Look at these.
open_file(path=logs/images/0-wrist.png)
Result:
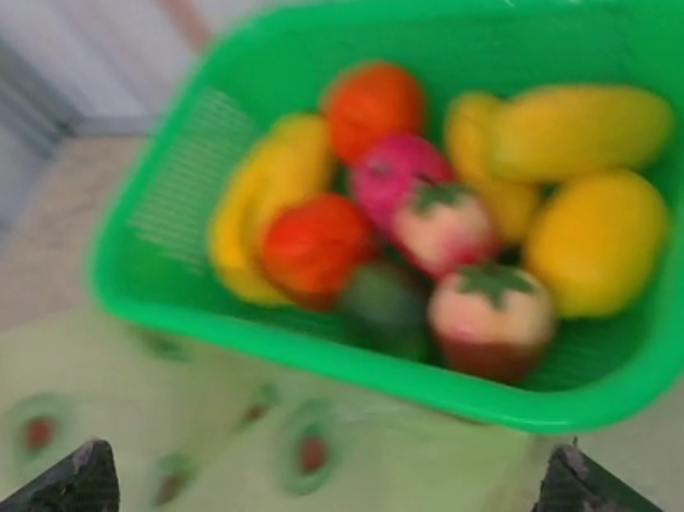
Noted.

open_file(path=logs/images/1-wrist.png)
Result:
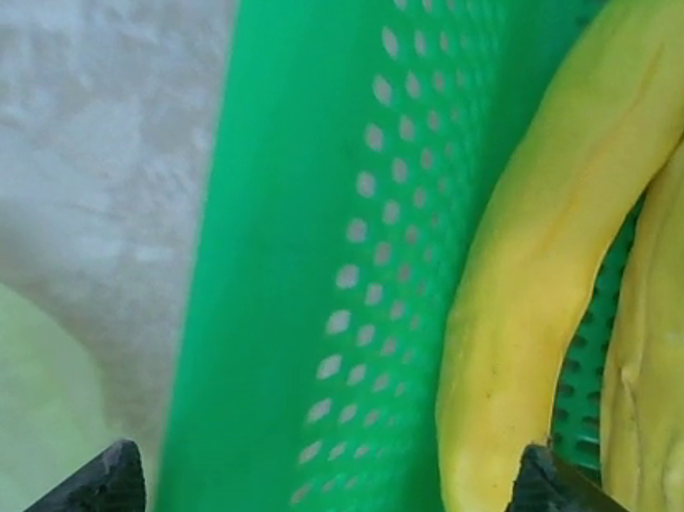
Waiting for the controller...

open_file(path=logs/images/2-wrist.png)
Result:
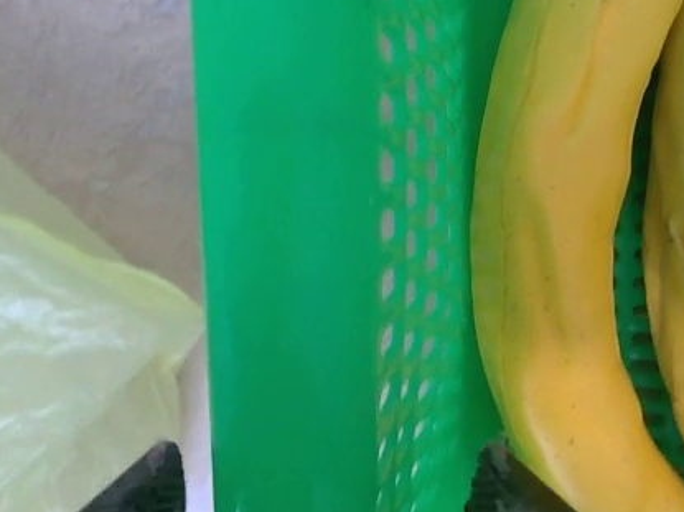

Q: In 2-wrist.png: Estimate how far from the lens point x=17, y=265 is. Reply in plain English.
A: Seen from the camera, point x=17, y=265 lies at a depth of 0.119 metres.
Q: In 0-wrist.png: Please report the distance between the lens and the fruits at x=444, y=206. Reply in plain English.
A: From the look of it, the fruits at x=444, y=206 are 0.352 metres from the camera.
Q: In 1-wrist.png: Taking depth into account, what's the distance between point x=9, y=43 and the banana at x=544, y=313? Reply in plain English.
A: Going straight from point x=9, y=43 to the banana at x=544, y=313 covers 0.185 metres.
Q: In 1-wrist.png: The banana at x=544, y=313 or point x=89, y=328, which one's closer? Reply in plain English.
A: Of point x=89, y=328 and the banana at x=544, y=313, nearest the camera position is the banana at x=544, y=313.
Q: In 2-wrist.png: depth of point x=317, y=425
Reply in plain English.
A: Point x=317, y=425 sits 0.081 metres from the camera.
